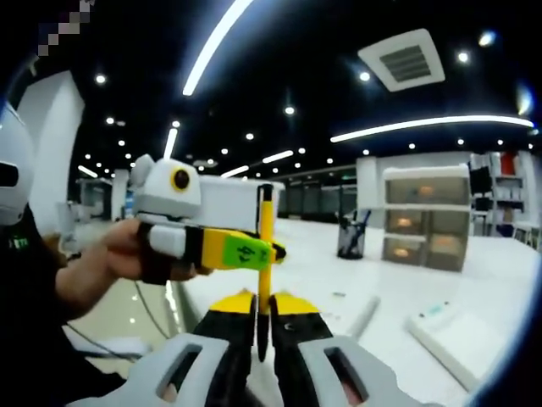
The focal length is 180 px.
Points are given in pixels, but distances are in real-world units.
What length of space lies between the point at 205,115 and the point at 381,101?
3492 mm

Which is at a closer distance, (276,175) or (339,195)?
(339,195)

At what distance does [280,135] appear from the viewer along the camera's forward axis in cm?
429.9

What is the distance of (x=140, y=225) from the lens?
0.475ft

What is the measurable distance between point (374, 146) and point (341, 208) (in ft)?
7.14

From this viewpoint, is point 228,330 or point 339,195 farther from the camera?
point 339,195

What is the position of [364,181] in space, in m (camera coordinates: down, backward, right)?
(-0.855, -4.881, 3.040)

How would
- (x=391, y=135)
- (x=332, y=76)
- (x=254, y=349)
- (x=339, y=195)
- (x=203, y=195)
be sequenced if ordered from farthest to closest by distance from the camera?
(x=339, y=195) > (x=391, y=135) > (x=332, y=76) > (x=203, y=195) > (x=254, y=349)

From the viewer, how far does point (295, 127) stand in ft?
12.69

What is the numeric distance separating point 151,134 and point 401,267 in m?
5.14

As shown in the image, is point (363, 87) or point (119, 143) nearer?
point (363, 87)

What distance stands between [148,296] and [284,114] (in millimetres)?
3880

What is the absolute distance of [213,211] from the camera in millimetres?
673

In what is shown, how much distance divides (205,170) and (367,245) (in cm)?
576.8

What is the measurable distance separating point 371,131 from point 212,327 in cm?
423.9

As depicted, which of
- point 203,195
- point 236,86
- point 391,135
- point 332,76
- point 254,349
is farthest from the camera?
point 391,135

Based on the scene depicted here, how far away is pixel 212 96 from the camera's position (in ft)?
8.70

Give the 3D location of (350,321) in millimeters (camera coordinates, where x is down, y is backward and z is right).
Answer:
(121, -151, 92)

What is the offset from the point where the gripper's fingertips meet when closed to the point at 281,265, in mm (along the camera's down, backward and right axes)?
(73, -270, 25)

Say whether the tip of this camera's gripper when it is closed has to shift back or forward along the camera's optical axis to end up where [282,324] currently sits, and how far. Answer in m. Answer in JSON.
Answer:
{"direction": "back", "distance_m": 0.056}

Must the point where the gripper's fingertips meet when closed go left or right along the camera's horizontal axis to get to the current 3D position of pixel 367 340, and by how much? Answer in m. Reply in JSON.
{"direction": "right", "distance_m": 0.094}

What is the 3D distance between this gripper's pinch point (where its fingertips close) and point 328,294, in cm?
14.1

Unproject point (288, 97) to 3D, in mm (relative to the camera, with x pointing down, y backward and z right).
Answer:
(-1998, -2752, 408)

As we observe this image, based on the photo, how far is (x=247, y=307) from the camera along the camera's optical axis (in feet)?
0.28

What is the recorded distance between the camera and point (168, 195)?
0.17m

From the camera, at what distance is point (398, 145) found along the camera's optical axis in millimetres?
3824

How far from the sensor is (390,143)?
390.9cm
